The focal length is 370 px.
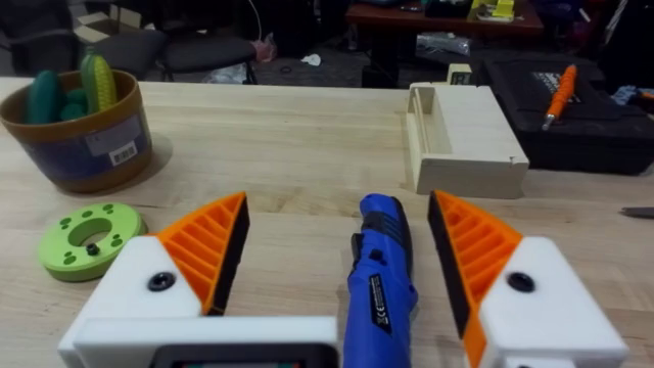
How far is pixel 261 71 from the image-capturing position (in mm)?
2836

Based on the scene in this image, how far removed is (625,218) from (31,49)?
1.905m

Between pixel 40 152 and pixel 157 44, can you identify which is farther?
pixel 157 44

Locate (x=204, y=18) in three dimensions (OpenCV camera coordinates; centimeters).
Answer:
(-85.3, -107.2, 251.1)

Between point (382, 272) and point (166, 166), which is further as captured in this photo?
point (166, 166)

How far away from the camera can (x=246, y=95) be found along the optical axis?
0.624m

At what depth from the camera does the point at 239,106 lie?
595 millimetres

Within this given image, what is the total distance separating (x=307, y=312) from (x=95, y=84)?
1.175ft

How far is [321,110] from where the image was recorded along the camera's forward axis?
582 mm

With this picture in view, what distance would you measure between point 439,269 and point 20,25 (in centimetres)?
197.4

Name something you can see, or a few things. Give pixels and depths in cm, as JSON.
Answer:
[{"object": "blue screwdriver", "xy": [381, 276], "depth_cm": 29.1}]

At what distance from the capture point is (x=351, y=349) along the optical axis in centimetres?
24.9

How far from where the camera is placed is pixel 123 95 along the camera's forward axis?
0.468 m

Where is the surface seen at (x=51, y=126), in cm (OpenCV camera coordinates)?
(-27.1, -5.0, 36.2)

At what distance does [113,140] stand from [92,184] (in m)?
0.060

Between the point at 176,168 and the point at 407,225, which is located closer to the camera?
the point at 407,225

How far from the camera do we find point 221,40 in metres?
2.146

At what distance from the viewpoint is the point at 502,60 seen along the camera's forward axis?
58.0cm
